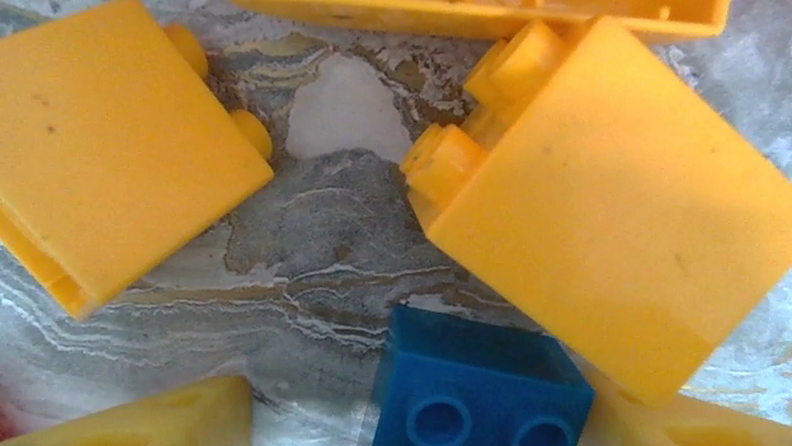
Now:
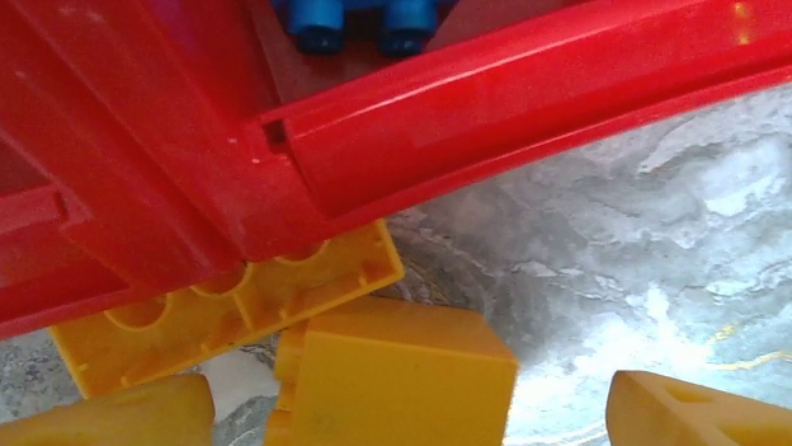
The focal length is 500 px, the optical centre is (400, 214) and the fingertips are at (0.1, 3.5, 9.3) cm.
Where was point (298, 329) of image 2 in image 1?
[554, 29]
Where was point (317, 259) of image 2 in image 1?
out of view
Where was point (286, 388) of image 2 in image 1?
[497, 103]
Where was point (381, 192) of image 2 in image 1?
out of view
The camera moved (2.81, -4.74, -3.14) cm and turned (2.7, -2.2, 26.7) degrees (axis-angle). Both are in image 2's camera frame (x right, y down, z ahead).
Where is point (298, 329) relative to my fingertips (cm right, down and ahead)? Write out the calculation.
Same point in image 1: (554, 29)
Lens distortion: small
Corrected for the turn = (554, 29) rotated by (-2.7, 2.2, -26.7) degrees = (478, 0)
Disparity in y = 0 − 329 = -329 px
Pixels from centre = 0 − 214 = -214 px
Depth = (focal length × move down − pixels from centre × move ahead) ÷ disparity = (500 × (-4.74) − (-214) × (-3.14)) ÷ (-329) = (-2370 − 671.96) ÷ (-329) = -3041.96 ÷ (-329) = 9.2 cm
Right of the camera = (x − centre x) × depth ÷ focal length = (298 − 400) × 9.2 ÷ 500 = -1.9 cm
Down from the camera = (y − centre y) × depth ÷ focal length = (329 − 214) × 9.2 ÷ 500 = 2.1 cm
From the fingertips = (right, down, depth) − fingertips = (-1.9, 2.1, 9.2) − (0.1, 3.5, 9.3) = (-2.0, -1.4, -0.1) cm
Between the fingers? maybe
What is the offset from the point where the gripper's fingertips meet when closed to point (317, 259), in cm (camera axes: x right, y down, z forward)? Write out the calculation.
Same point in image 1: out of view, so can't triangulate
Depth ≈ 9.4 cm
Right of the camera = (x − centre x) × depth ÷ focal length = (317 − 400) × 9.4 ÷ 500 = -1.6 cm
Down from the camera = (y − centre y) × depth ÷ focal length = (259 − 214) × 9.4 ÷ 500 = 0.8 cm
From the fingertips = (right, down, depth) − fingertips = (-1.6, 0.8, 9.4) − (0.1, 3.5, 9.3) = (-1.7, -2.7, 0.1) cm
Between the fingers? no
